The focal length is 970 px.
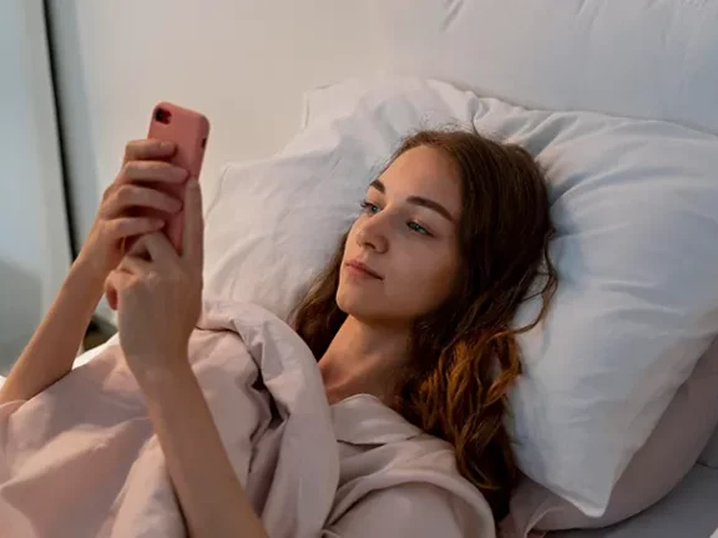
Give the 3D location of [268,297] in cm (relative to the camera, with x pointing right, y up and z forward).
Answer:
(-11, -4, 123)

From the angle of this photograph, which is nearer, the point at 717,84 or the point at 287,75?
the point at 717,84

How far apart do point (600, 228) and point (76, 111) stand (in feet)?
4.41

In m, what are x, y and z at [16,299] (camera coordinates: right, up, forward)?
(-0.71, -0.06, 2.04)

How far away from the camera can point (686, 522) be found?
99 cm

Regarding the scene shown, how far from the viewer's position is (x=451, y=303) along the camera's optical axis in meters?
1.08

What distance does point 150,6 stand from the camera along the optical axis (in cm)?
177

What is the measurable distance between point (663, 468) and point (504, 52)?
540 mm

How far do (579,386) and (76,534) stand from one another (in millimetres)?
491

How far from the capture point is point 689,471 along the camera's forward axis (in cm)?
107

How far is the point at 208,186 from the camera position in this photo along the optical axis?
1.78 metres

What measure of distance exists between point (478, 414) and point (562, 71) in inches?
17.1

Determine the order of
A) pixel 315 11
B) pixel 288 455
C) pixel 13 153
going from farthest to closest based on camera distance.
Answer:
pixel 13 153 > pixel 315 11 > pixel 288 455

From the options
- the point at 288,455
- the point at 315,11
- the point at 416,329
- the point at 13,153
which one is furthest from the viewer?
the point at 13,153

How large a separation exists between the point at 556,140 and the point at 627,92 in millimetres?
95

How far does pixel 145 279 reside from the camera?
32.6 inches

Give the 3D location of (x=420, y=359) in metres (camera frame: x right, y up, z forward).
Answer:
(0.07, -0.10, 1.08)

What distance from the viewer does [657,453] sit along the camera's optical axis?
999mm

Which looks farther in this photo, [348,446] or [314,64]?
[314,64]

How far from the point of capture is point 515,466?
101 cm

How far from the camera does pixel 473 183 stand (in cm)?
106

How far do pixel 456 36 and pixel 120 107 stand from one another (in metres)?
0.88
